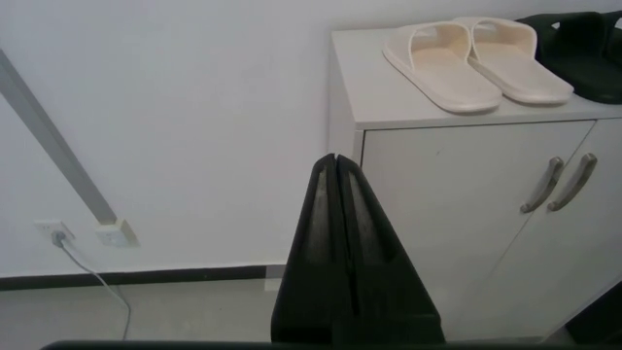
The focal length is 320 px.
Find the distance between the cabinet near [437, 194] and the camera. Give it in cm. -> Roughly 40.4 centimetres
Distance of the spot at pixel [520, 126] from the lens (cm)? -> Roughly 34.2 centimetres
I want to know how far the spot at pixel [482, 100] is from the camera. Give it in cm. -> Roughly 32.3 centimetres
hey which is further back, the spot at pixel [24, 259] or the spot at pixel [437, 212] -> The spot at pixel [24, 259]
Quick one: depth of the spot at pixel [125, 162] (cm)? -> Roughly 71.5 centimetres
Depth estimate for the spot at pixel [262, 243], please. Give it in cm. -> Roughly 93.6 centimetres
